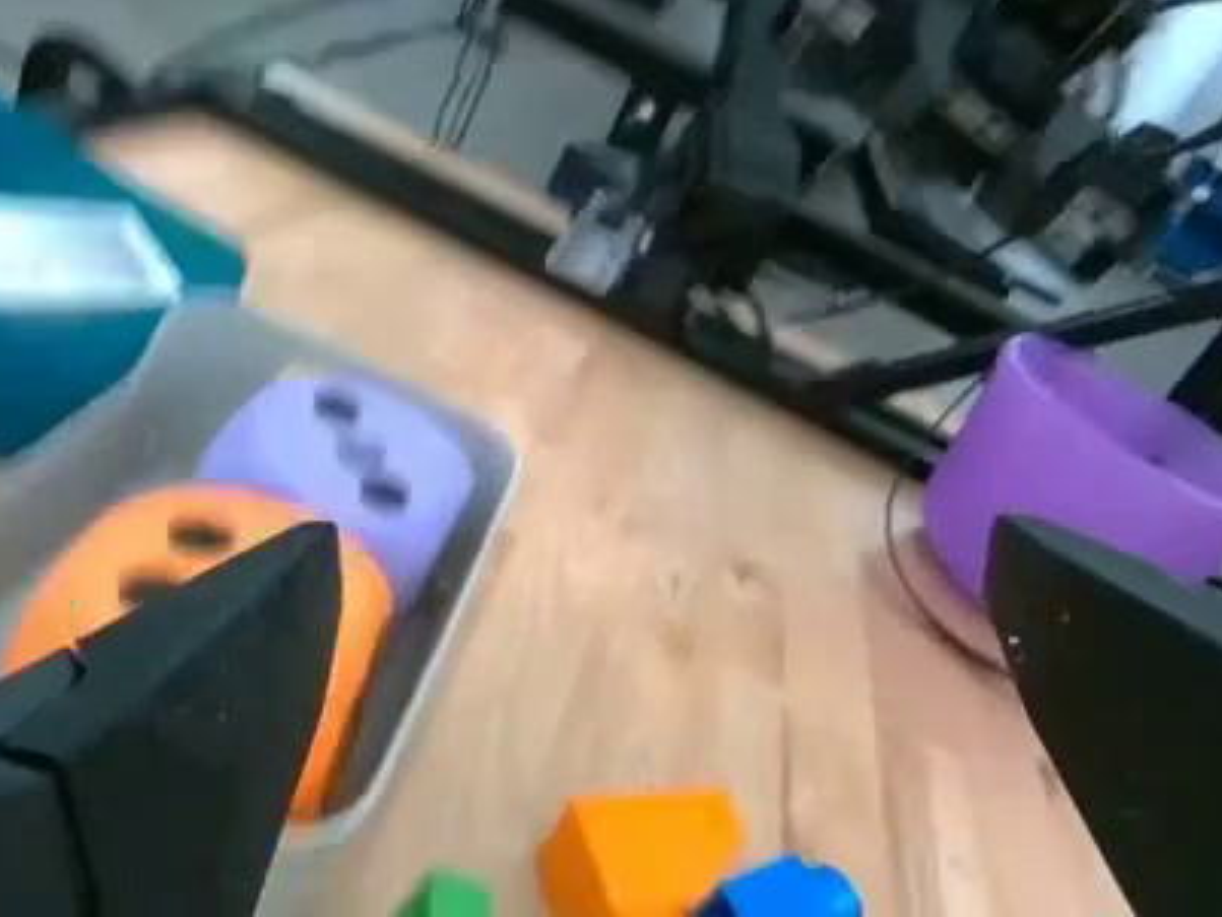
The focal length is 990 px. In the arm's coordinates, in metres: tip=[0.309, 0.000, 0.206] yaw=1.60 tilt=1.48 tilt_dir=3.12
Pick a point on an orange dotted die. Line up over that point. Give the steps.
Orange dotted die: pixel (641, 851)
Spot straight below the gripper: below the picture
Error right in the picture ≈ 0.097 m
Error up in the picture ≈ 0.120 m
Picture right, in the arm's axes = (cos(yaw), sin(yaw)) = (cos(1.60), sin(1.60)) = (-0.029, 1.000)
Picture up, in the arm's axes = (-sin(yaw), cos(yaw)) = (-1.000, -0.029)
Move = error right · picture right + error up · picture up = 0.097 · (-0.029, 1.000) + 0.120 · (-1.000, -0.029) = (-0.123, 0.094) m
Target = tip + move = (0.309, 0.000) + (-0.123, 0.094) = (0.186, 0.094) m
Length of the move = √((-0.123)² + 0.094²) = 0.155 m
Lined up before the move (within 0.02 m)? 0.155 ≥ 0.02, so no
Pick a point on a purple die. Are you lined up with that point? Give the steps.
Purple die: pixel (330, 443)
Spot straight below the gripper: below the picture
Error right in the picture ≈ -0.040 m
Error up in the picture ≈ 0.187 m
Picture right, in the arm's axes = (cos(yaw), sin(yaw)) = (cos(1.60), sin(1.60)) = (-0.029, 1.000)
Picture up, in the arm's axes = (-sin(yaw), cos(yaw)) = (-1.000, -0.029)
Move = error right · picture right + error up · picture up = -0.040 · (-0.029, 1.000) + 0.187 · (-1.000, -0.029) = (-0.186, -0.045) m
Target = tip + move = (0.309, 0.000) + (-0.186, -0.045) = (0.123, -0.045) m
Length of the move = √((-0.186)² + (-0.045)²) = 0.191 m
Lined up (within 0.02 m)? 0.191 ≥ 0.02, so no
